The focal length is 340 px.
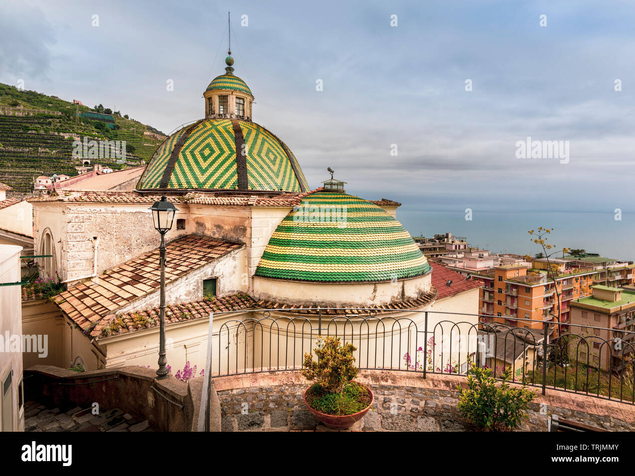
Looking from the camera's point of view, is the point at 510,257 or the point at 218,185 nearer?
the point at 218,185

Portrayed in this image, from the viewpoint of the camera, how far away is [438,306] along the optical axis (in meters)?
14.0

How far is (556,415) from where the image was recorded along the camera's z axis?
16.5 ft

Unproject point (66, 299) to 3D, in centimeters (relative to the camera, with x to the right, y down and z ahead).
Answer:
(-764, 188, 1039)

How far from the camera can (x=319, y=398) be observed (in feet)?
15.8

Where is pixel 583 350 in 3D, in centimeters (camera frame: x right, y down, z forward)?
(2357, 1001, 2987)

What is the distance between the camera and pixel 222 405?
18.0 feet

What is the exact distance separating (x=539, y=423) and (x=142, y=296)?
922 centimetres

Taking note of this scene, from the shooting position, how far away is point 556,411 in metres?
5.29

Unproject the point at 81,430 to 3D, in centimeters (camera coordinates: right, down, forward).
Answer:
(-417, 341, 604)

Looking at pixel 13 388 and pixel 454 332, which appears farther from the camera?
pixel 454 332

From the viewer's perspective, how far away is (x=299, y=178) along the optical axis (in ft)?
61.9

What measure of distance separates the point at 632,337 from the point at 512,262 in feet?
46.6

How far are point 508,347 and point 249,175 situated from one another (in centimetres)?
2292

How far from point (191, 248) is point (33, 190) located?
36270 millimetres

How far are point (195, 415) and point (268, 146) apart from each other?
15.9 meters

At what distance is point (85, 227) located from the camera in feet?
35.9

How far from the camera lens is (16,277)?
17.6ft

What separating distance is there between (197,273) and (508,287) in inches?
1514

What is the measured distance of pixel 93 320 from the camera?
8636mm
